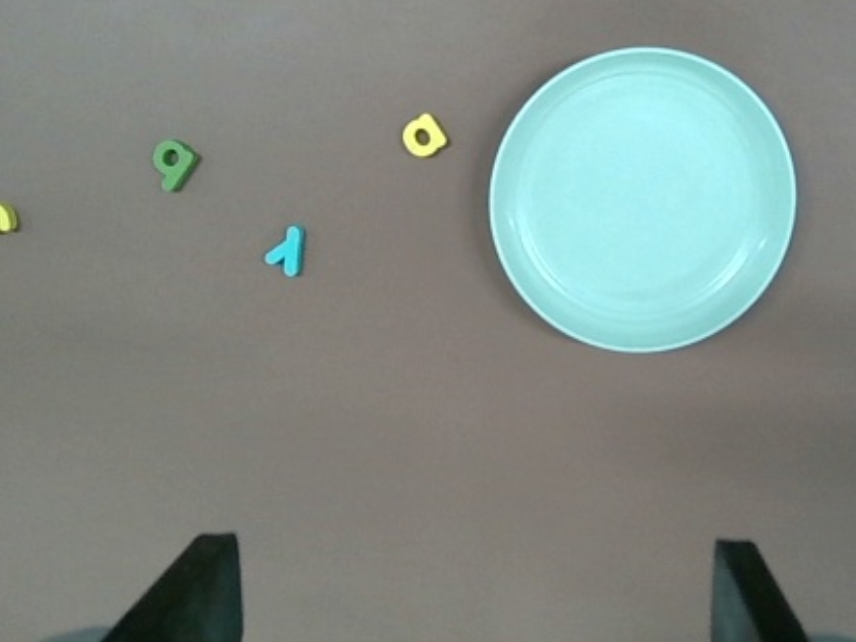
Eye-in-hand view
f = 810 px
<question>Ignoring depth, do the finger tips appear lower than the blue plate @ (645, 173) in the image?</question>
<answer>yes</answer>
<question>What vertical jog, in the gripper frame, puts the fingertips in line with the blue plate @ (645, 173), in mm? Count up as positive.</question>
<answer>77</answer>
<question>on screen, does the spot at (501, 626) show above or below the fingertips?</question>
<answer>below</answer>
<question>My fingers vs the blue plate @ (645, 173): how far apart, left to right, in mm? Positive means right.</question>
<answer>86</answer>
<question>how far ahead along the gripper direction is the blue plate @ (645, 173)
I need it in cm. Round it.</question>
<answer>38</answer>
